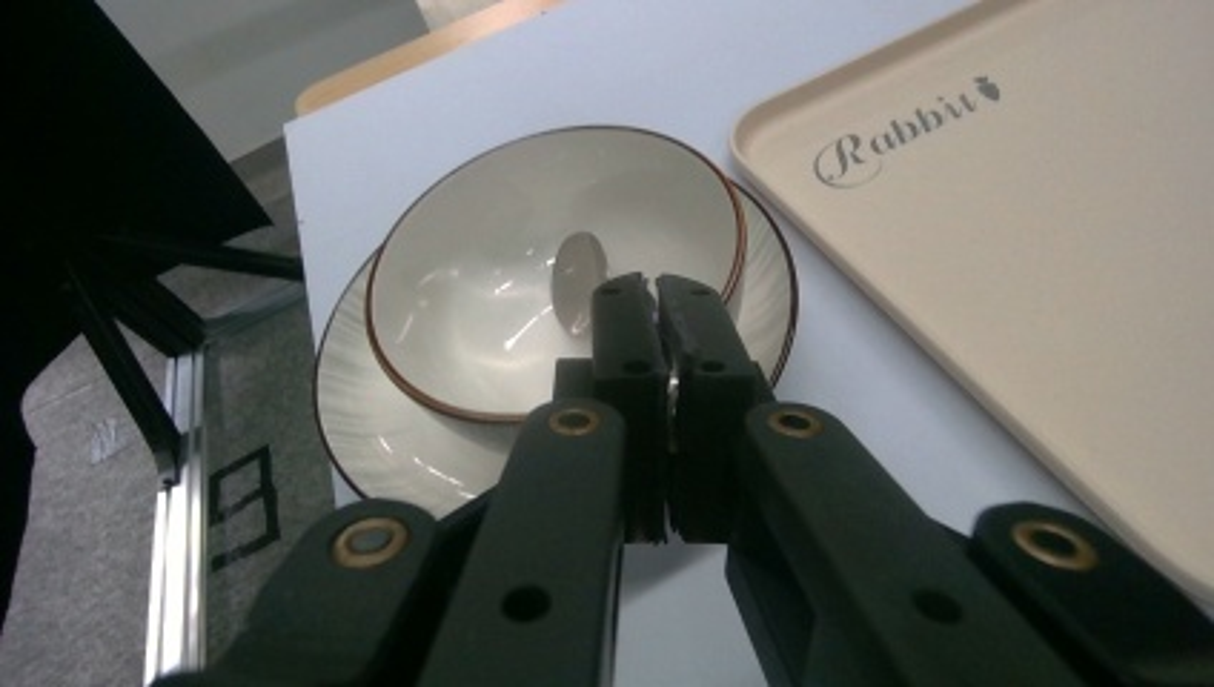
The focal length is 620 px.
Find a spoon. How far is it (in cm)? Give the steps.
Position in the image: (582, 264)
Edges: (561, 326), (591, 236)
Apparent span = sqrt((591 - 561)^2 + (326 - 236)^2) = 95 px
Real span ≈ 3.4 cm
Depth = focal length * real span / apparent span = 620 * 3.4 / 95 = 22.2 cm
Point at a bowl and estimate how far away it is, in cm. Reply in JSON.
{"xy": [473, 307], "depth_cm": 22.3}
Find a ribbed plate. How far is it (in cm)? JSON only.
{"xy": [356, 416], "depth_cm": 22.8}
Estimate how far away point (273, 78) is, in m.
1.63
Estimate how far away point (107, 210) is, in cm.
113.3
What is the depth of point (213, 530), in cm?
105.9
